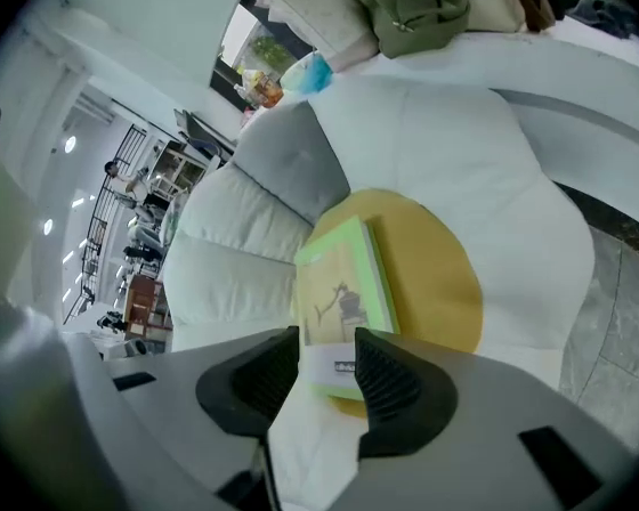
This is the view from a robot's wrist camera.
What depth does the camera see the book at pixel [346, 285] at?
around 23.1 cm

Hey, which is nearer the camera, the surface at [213, 131] or the surface at [447, 256]?
the surface at [447, 256]

Does the surface at [242, 194] fall at a range of less than 20 cm from the camera? Reply YES or NO.
NO

Compared with the surface at [226, 238], is the surface at [367, 209] closer to the camera? Reply YES or NO.
YES

Work out how far the surface at [201, 244] is from the camera's viewpoint.
around 39.8 cm

I want to know how far the surface at [378, 341] is from the camera.
around 8.8 cm

How long would a straight line from the book at pixel [346, 285] to the surface at [447, 256] be?
around 14.1 cm

What is the direct line distance between the surface at [213, 131] and the surface at [242, 194]?
around 116.0 cm

